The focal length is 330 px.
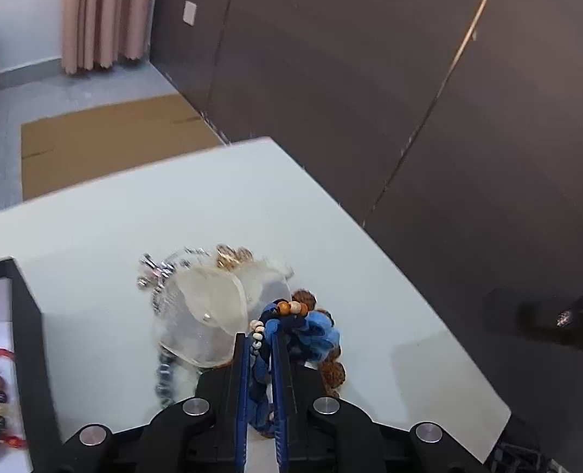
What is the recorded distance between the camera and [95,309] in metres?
0.18

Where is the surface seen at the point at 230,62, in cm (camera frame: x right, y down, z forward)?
(-18.5, -57.1, 97.3)

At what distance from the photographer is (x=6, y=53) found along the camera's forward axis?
928 mm

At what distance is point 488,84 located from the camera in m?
0.45

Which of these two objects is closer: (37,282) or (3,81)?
(37,282)

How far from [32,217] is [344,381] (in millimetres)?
261

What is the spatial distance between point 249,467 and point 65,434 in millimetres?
105

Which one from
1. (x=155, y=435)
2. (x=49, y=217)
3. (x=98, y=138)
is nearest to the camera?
(x=155, y=435)

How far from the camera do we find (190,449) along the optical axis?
63 mm

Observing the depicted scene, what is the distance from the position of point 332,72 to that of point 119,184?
607 mm

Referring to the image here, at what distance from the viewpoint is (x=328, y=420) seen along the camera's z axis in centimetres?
7.2

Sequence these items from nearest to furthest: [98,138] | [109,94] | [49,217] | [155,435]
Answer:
[155,435]
[49,217]
[98,138]
[109,94]

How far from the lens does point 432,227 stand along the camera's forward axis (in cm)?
62.6

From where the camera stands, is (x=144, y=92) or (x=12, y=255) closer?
(x=12, y=255)

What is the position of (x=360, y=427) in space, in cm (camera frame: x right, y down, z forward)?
(1.8, 4.5, 6.9)

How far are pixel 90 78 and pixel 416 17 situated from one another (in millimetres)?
1432

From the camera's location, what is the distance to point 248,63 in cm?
90.6

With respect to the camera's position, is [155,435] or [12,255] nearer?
[155,435]

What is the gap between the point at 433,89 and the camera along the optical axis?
53.8 cm

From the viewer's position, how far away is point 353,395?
0.20m

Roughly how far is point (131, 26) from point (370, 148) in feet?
4.28

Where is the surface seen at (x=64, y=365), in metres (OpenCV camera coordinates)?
(-0.131, 0.074, 0.151)

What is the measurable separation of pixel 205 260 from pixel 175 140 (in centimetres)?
96.1
